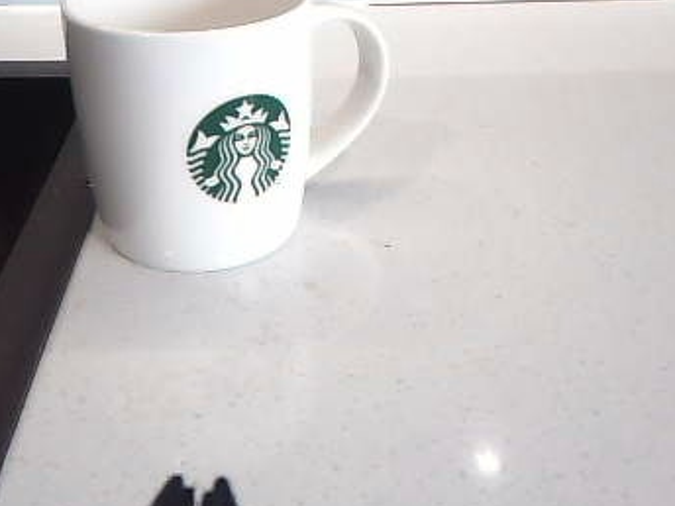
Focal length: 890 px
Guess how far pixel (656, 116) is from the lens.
about 17.2in

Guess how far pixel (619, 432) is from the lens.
about 10.1in

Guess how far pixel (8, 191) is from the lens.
about 14.7in

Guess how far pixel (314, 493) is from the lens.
about 9.2in

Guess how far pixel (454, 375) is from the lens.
about 10.8in

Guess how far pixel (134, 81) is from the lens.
about 10.8in

